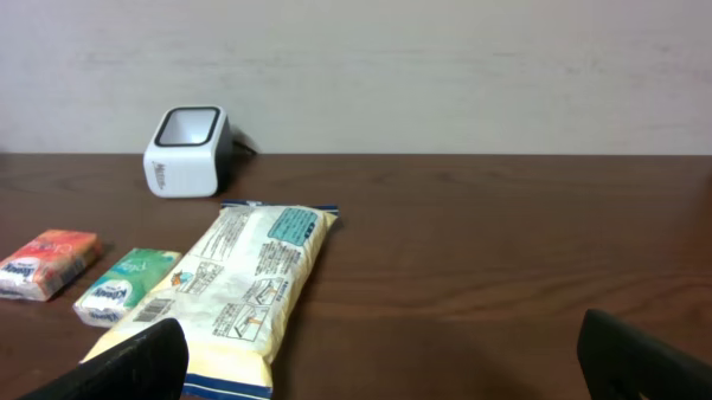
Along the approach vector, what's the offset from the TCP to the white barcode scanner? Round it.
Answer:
38 cm forward.
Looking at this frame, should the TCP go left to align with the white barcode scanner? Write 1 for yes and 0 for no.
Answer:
1
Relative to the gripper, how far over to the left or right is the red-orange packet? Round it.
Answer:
29 cm to the left to line up with the red-orange packet.
